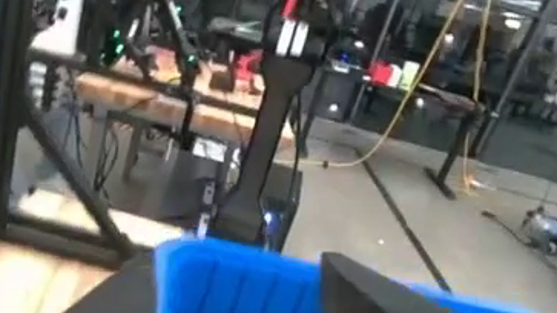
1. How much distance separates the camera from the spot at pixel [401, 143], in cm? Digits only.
556.7
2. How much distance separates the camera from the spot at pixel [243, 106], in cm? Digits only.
188.9
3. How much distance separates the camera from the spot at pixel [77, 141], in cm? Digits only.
189.5
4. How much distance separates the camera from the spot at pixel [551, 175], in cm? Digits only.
555.3
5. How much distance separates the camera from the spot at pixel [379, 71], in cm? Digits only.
475.3
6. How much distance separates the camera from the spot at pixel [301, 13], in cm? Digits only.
62.7
